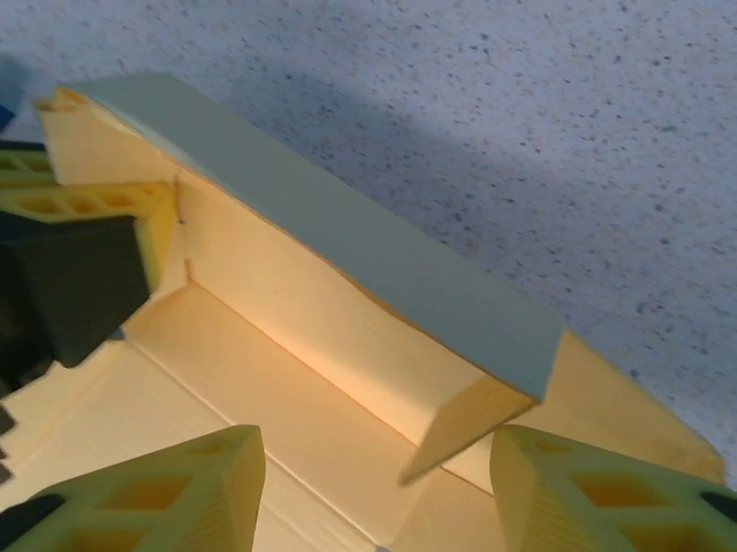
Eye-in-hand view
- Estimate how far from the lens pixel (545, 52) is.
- 9.6 in
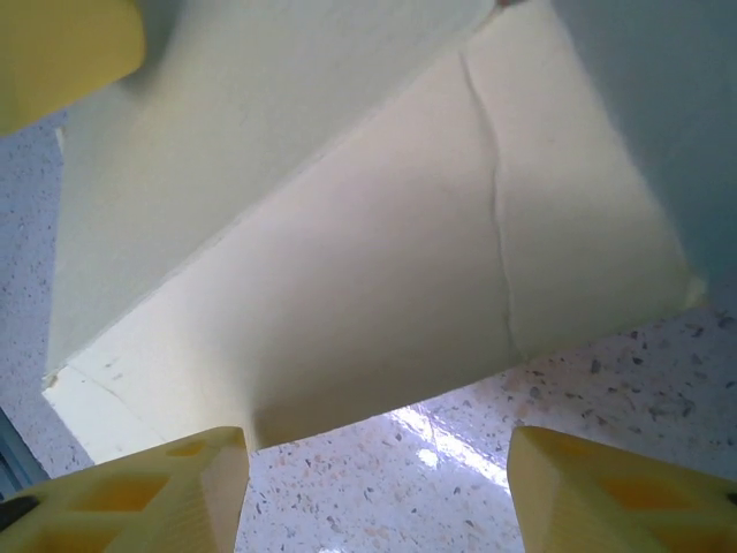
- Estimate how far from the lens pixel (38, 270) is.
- 11.2 in
